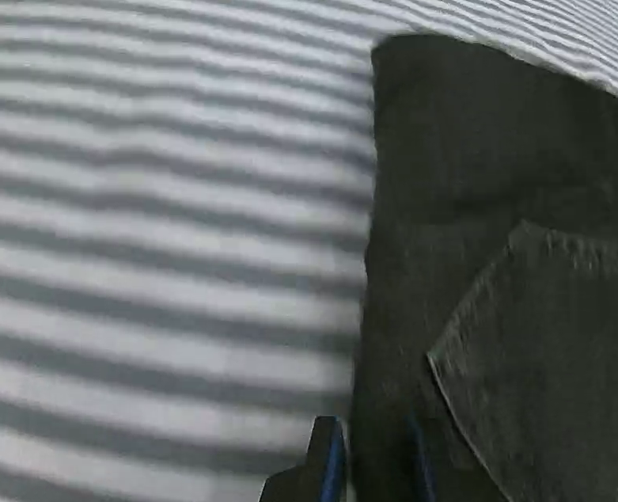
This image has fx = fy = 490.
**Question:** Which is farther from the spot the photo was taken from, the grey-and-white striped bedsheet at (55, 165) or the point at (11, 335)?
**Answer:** Between the point at (11, 335) and the grey-and-white striped bedsheet at (55, 165), the one that lies farther from the camera is the grey-and-white striped bedsheet at (55, 165).

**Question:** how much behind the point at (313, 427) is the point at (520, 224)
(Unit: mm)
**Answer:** In this image, the point at (520, 224) is behind the point at (313, 427) by roughly 40 millimetres.

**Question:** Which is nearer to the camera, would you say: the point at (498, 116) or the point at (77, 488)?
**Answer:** Measured from the camera, the closer of the point at (498, 116) and the point at (77, 488) is the point at (77, 488).

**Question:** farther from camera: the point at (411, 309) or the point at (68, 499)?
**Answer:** Comparing the point at (68, 499) and the point at (411, 309), the more distant object is the point at (411, 309).

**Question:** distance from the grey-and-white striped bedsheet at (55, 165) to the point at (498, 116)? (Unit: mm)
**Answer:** In the real scene, the grey-and-white striped bedsheet at (55, 165) and the point at (498, 116) are separated by 153 millimetres, point to point.

